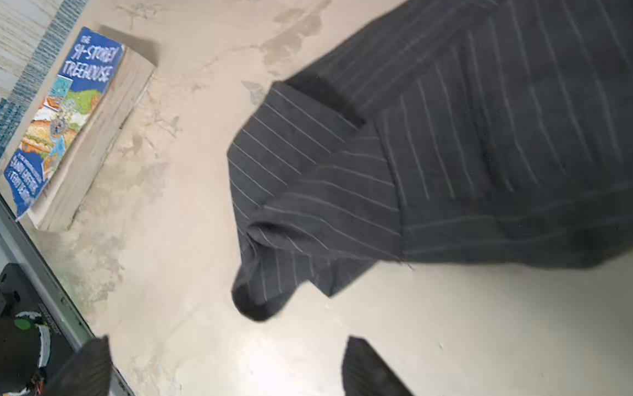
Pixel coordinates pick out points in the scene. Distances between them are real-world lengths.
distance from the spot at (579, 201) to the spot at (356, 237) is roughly 3.9 inches
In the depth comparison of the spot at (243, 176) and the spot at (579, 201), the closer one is the spot at (579, 201).
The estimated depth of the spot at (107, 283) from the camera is 12.9 inches.
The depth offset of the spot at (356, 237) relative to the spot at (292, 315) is -1.8 inches.
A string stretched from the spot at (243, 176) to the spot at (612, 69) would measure 8.1 inches.
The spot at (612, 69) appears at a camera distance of 8.1 inches.
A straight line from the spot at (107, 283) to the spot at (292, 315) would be 7.3 inches long.
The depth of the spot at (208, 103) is 13.1 inches.
